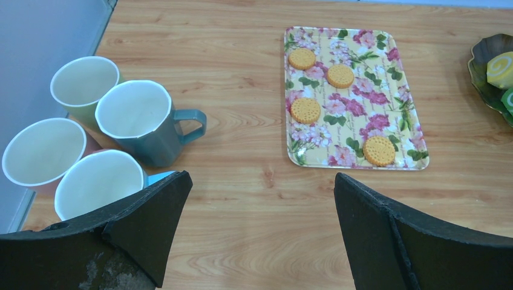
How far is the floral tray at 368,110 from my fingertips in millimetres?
348 millimetres
